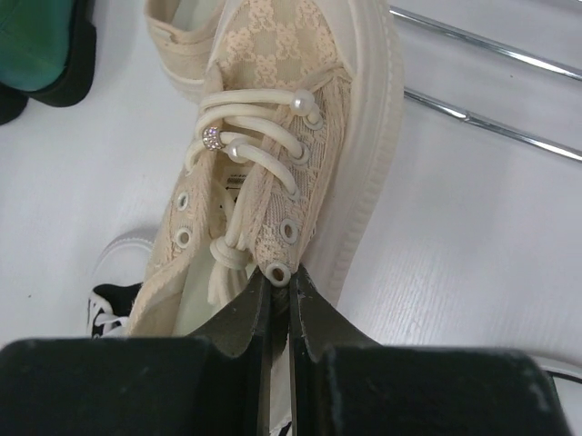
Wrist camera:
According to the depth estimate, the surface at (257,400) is 5.6 centimetres from the camera.
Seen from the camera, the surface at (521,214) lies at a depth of 30.3 centimetres.
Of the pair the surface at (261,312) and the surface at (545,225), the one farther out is the surface at (545,225).
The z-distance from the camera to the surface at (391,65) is 15.1 centimetres.
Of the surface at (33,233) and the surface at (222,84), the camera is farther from the surface at (33,233).
